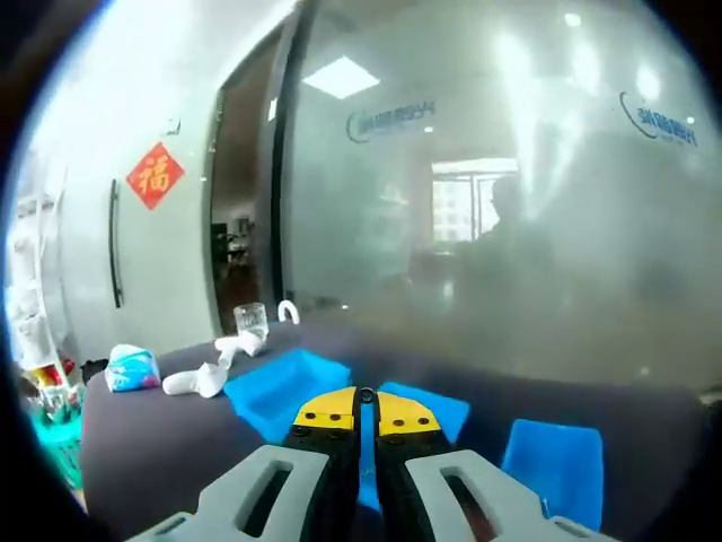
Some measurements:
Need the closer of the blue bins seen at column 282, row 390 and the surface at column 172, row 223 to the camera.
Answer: the blue bins seen at column 282, row 390
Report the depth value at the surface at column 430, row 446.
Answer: 6.1 centimeters
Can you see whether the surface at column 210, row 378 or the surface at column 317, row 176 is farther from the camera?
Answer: the surface at column 317, row 176
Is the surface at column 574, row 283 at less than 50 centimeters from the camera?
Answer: yes
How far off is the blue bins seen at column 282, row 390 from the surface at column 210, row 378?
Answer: 12.9 centimeters
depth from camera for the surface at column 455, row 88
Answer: 35.5 centimeters
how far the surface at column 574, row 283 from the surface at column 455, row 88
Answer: 44.2 centimeters
